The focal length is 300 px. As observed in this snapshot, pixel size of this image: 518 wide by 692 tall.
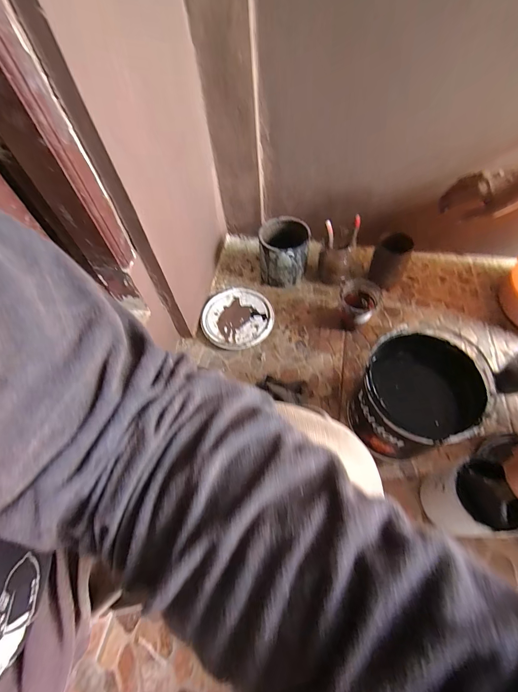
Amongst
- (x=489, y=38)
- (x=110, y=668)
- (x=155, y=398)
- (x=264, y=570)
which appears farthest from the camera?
(x=489, y=38)

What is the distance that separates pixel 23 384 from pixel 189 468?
0.06 m

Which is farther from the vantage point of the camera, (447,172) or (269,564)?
(447,172)

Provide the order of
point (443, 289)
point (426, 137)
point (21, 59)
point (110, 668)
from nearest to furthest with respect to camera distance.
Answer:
point (21, 59)
point (110, 668)
point (426, 137)
point (443, 289)

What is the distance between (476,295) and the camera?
2.713 ft

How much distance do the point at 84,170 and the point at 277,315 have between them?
497 mm

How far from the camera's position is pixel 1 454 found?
0.324 ft

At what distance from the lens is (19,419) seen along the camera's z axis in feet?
0.32

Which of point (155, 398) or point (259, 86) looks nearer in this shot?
point (155, 398)

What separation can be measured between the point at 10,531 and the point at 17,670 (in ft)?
0.67

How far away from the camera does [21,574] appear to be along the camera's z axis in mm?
190

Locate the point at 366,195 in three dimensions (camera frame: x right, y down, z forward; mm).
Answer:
(294, -413, 820)

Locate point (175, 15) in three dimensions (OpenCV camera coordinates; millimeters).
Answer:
(-150, -594, 532)

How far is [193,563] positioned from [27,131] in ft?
1.53

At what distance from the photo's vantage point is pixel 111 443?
11.4 centimetres

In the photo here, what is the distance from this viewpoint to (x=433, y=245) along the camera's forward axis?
97.3cm

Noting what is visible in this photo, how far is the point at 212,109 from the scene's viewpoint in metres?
0.66

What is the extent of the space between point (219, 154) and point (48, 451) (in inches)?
32.23

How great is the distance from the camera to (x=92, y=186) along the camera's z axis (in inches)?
16.51

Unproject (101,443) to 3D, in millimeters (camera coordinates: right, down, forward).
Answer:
(-58, 35, 112)

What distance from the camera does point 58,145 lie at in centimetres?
35.6

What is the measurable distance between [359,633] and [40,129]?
494mm

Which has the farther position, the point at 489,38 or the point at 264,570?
the point at 489,38
